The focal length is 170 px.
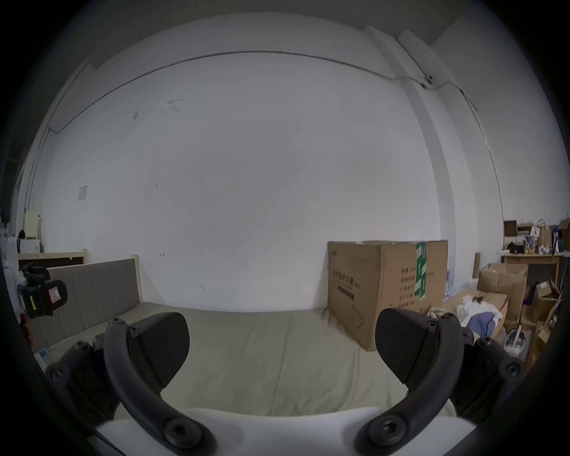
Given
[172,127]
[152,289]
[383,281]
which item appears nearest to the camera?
[383,281]

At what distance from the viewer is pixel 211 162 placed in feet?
3.746

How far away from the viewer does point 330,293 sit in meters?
1.134

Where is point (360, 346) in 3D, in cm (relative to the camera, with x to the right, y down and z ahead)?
(36.2, 56.5, 62.7)

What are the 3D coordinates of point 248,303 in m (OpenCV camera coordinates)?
(-0.259, 0.536, 1.114)

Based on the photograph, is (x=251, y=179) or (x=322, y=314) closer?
(x=322, y=314)

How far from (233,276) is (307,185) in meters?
0.844

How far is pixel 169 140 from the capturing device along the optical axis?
1101mm

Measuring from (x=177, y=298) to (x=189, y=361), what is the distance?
706 mm

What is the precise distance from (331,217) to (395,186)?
0.750m

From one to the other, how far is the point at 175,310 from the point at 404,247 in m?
1.441

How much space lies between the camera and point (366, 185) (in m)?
1.274

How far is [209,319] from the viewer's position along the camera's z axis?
90.8 centimetres

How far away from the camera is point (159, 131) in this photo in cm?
109.0

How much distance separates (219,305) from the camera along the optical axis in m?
1.086

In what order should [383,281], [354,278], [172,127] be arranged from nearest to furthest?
[383,281] < [354,278] < [172,127]

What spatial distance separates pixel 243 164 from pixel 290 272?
855mm

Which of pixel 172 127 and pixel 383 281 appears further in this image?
pixel 172 127

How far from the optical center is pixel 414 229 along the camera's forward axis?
1325mm

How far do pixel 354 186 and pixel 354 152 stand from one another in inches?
12.80

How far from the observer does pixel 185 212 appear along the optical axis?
3.603 feet

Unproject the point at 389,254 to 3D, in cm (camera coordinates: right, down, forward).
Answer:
(42.9, 10.8, 60.4)

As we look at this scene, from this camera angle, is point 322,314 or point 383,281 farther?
point 322,314
